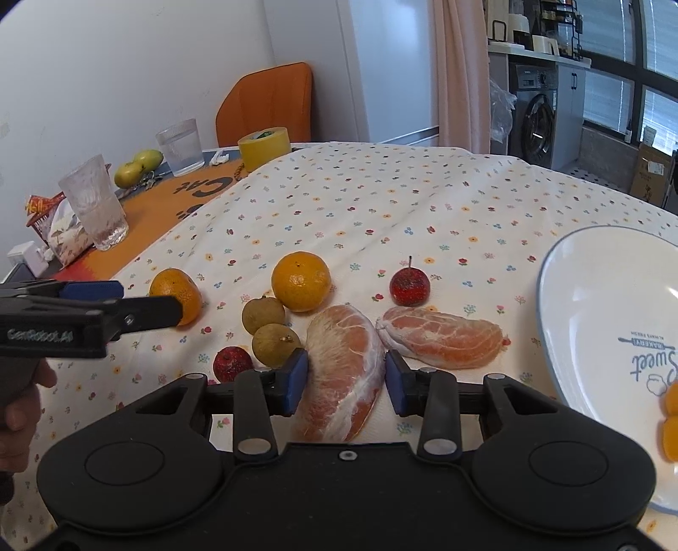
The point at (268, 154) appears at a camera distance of 17 in.
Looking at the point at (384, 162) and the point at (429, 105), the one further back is the point at (429, 105).
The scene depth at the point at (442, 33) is 31 in.
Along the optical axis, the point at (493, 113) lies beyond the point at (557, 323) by 38 in.
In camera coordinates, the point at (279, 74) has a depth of 37 in.
